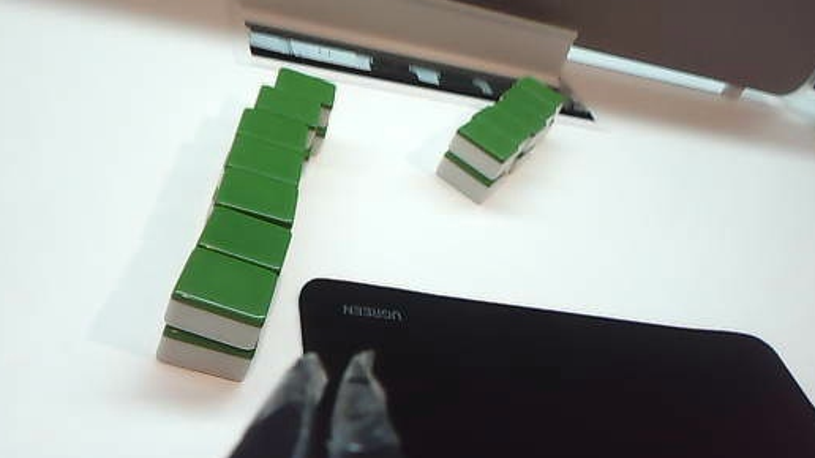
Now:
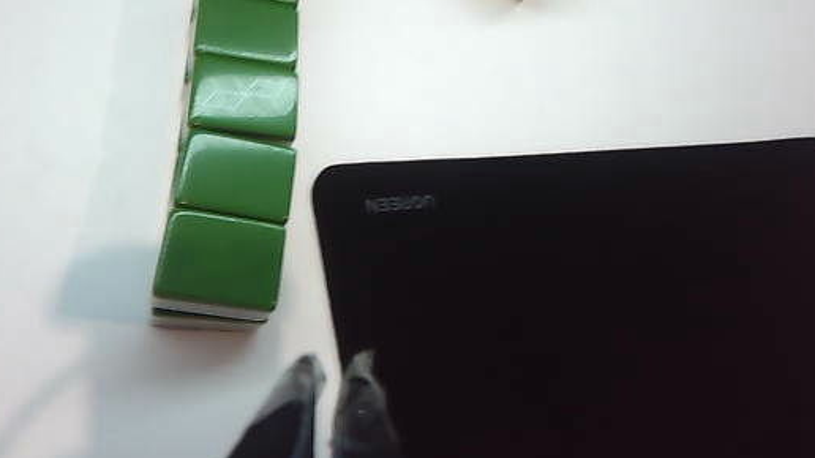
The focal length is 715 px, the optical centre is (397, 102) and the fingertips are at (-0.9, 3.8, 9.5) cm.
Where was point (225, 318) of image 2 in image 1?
[223, 345]
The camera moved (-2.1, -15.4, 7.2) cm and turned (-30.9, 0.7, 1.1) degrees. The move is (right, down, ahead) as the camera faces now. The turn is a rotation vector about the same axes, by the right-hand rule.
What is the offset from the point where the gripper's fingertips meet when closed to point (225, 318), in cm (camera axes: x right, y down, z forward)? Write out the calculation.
Match in image 1: (223, 345)
Lens distortion: small
Corrected for the turn = (223, 345) rotated by (30.9, -0.7, -1.1) degrees = (220, -48)
Parallax in y = -48 - 318 = -366 px
Pixels from centre = -48 - 102 = -150 px
Depth = (focal length * move down - pixels from centre * move ahead) / parallax = (715 * (-15.4) - (-150) * 7.2) / (-366) = (-11011 - (-1080)) / (-366) = -9931 / (-366) = 27.1 cm
Right of the camera = (x - centre x) * depth / focal length = (225 - 397) * 27.1 / 715 = -6.5 cm
Down from the camera = (y - centre y) * depth / focal length = (318 - 102) * 27.1 / 715 = 8.2 cm
Offset = (right, down, depth) - fingertips = (-6.5, 8.2, 27.1) - (-0.9, 3.8, 9.5) = (-5.6, 4.4, 17.6) cm
Would the fingertips close on that exact spot? no
